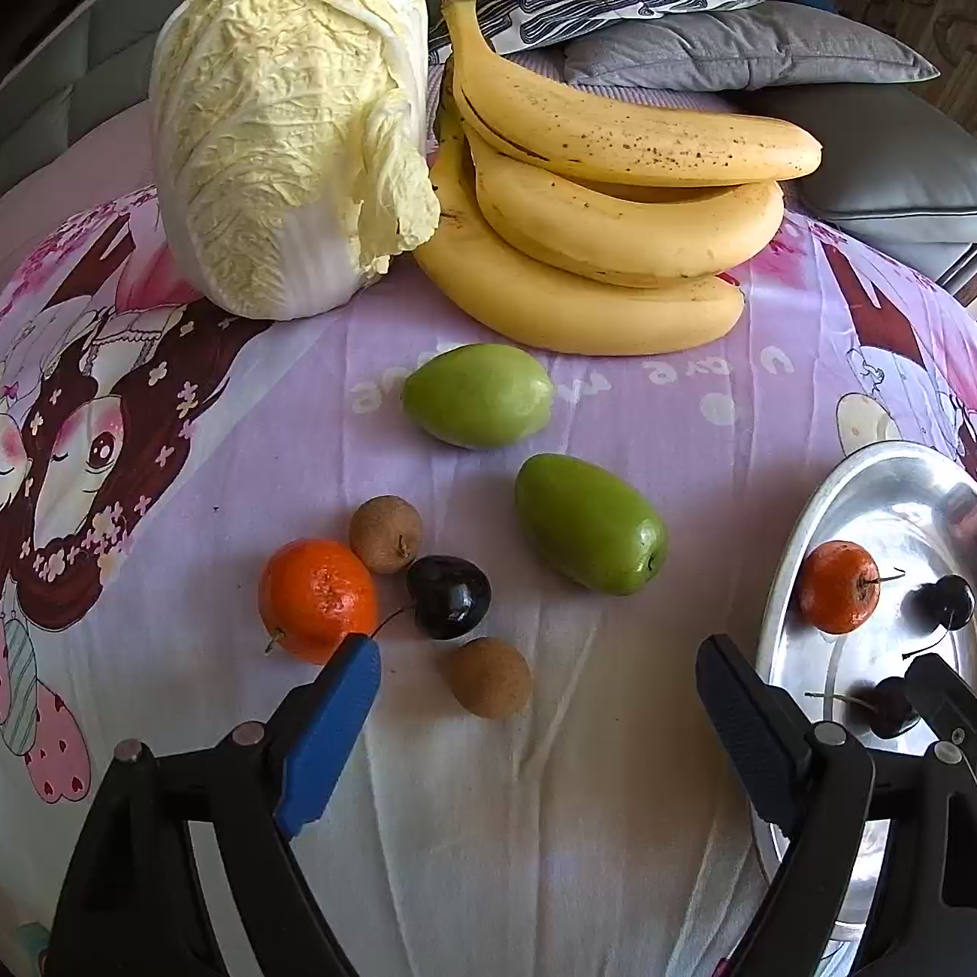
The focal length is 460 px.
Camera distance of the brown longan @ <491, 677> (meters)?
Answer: 0.132
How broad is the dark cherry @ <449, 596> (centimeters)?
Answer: 2.5
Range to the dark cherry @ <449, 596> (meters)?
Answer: 0.140
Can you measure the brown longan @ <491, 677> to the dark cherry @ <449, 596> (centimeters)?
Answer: 2.8
